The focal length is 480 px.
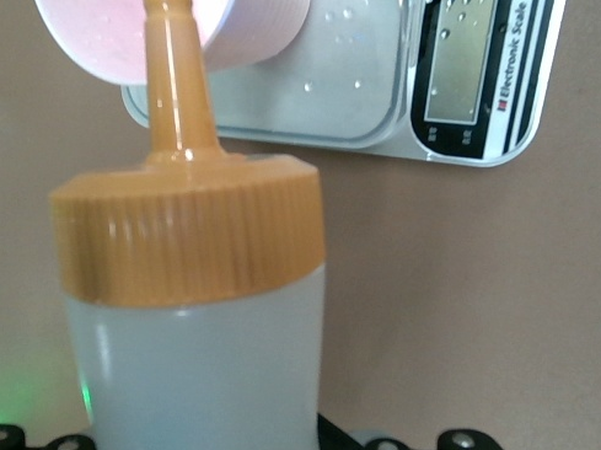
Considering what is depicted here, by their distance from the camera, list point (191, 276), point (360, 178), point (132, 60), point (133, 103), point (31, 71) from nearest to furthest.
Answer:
point (191, 276) < point (132, 60) < point (360, 178) < point (133, 103) < point (31, 71)

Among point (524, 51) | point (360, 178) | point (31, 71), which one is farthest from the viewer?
point (31, 71)

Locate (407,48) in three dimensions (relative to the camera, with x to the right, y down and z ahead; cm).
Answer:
(4.3, -7.2, 19.6)

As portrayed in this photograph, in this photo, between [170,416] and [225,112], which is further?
[225,112]

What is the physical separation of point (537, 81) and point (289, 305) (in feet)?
0.44

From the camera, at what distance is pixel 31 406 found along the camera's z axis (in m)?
0.41

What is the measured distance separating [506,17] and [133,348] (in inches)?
7.41

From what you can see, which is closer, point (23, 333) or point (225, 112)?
point (225, 112)

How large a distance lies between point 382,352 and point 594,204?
130 mm

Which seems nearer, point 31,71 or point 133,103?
point 133,103

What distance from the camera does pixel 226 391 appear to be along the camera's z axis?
0.09 meters

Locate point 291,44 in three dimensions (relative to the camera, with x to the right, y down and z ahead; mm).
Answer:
(-4, -79, 208)

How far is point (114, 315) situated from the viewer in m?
0.08

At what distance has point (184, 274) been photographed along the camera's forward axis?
0.08 m

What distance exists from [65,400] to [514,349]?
350 millimetres

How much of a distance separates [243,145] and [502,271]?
0.15 m

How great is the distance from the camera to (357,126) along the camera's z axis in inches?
8.24

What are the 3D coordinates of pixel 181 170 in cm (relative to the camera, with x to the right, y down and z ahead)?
(-2.0, -0.9, 8.0)

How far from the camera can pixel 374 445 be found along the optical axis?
114 millimetres

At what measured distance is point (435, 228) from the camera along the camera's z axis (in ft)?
0.80

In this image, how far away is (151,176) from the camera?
0.08 metres

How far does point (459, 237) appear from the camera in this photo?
241 millimetres

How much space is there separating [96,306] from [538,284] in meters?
0.21
